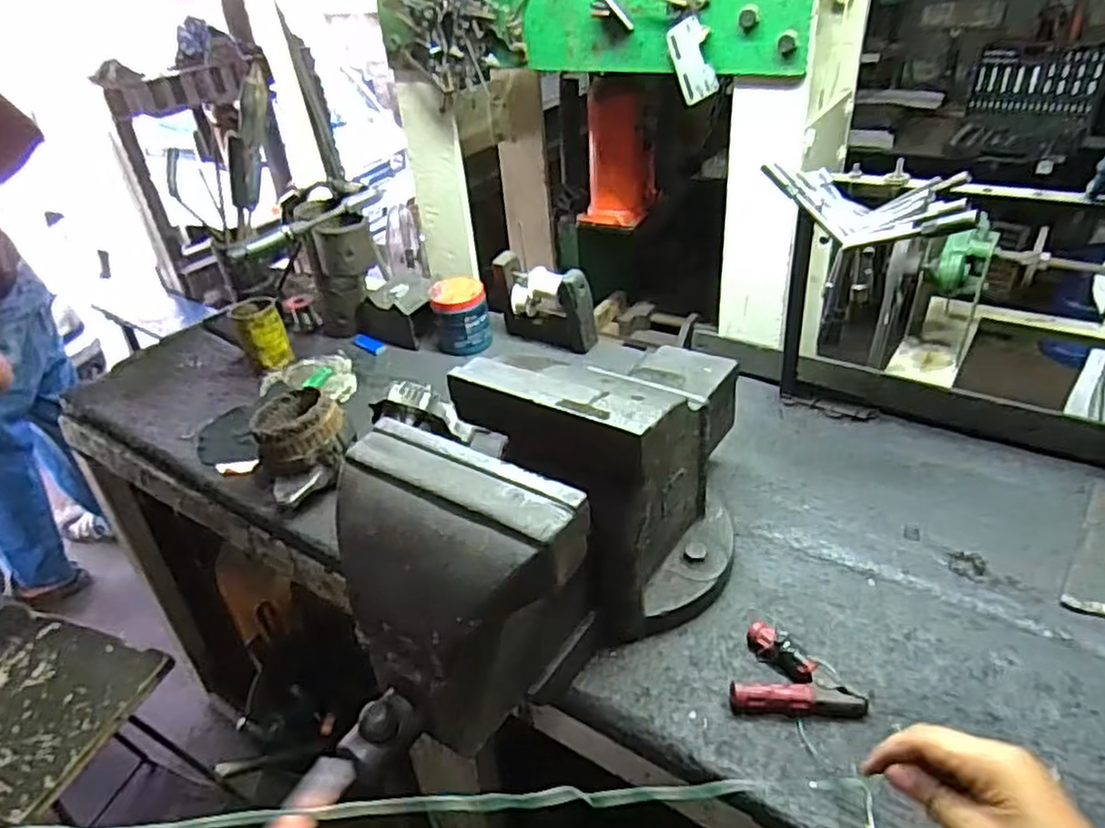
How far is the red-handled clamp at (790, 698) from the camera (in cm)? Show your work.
Endpoints: (729, 696), (868, 702)
Actual span ~ 12.4 cm
Span in the image = sqrt((868 - 729)**2 + (702 - 696)**2) = 139 px
Focal length ~ 700 px
Distance = focal length * actual span / span in the image = 700 * 12.4 / 139 = 62.4 cm
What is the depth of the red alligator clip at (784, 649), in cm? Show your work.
Endpoints: (747, 629), (813, 674)
Actual span ~ 7.5 cm
Span in the image = sqrt((813 - 747)**2 + (674 - 629)**2) = 80 px
Distance = focal length * actual span / span in the image = 700 * 7.5 / 80 = 65.6 cm
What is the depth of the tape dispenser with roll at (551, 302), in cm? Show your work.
Endpoints: (502, 311), (594, 311)
Actual span ~ 15.2 cm
Span in the image = 594 - 502 = 92 px
Distance = focal length * actual span / span in the image = 700 * 15.2 / 92 = 115.7 cm
